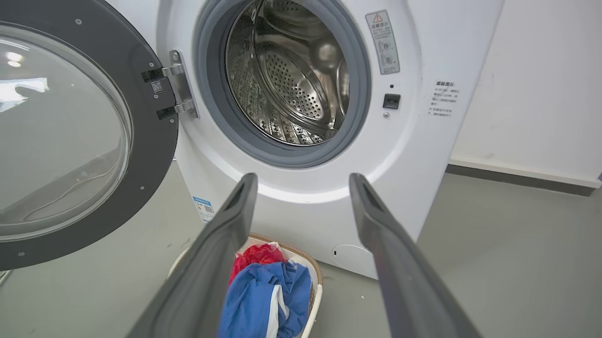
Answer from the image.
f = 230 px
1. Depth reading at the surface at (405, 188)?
40.4 centimeters
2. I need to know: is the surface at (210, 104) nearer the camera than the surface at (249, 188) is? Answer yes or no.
no
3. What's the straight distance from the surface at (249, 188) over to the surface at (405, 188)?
36.9 centimeters
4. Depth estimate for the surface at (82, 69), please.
34.1 centimeters
